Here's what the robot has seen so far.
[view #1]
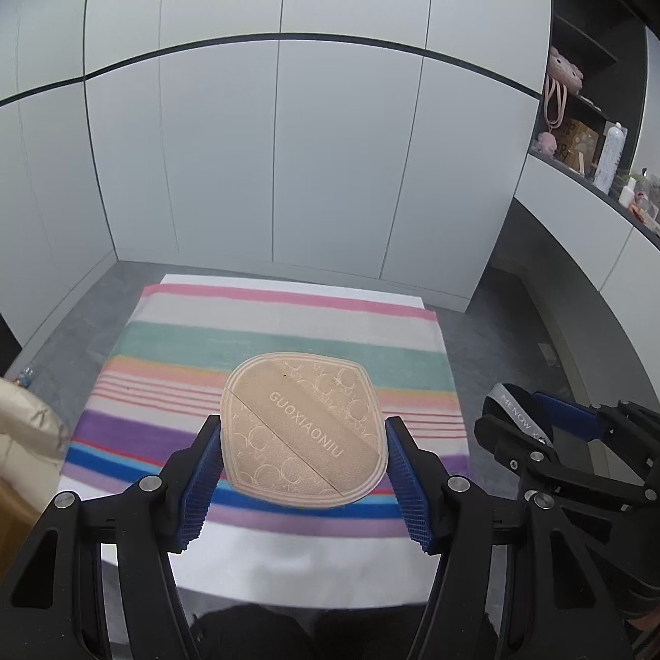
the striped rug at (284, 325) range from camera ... 20.9 inches.
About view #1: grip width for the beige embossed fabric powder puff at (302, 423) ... 2.3 inches.
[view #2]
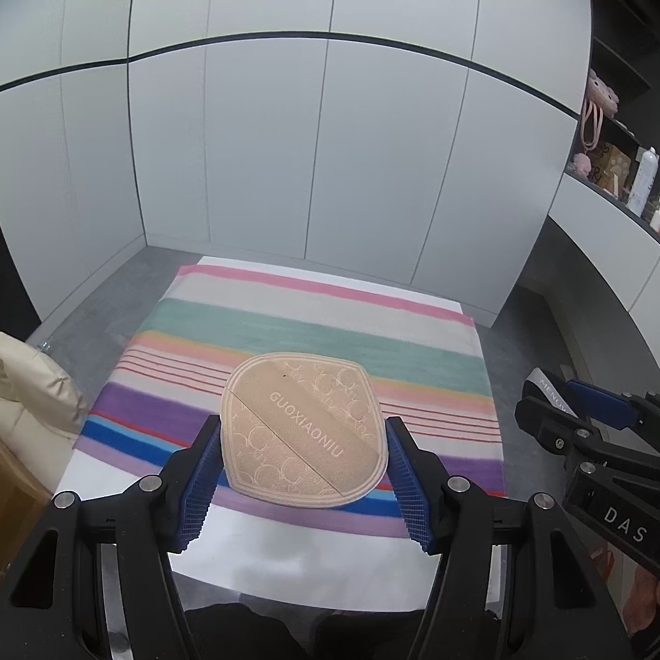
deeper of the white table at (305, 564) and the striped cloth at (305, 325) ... The striped cloth.
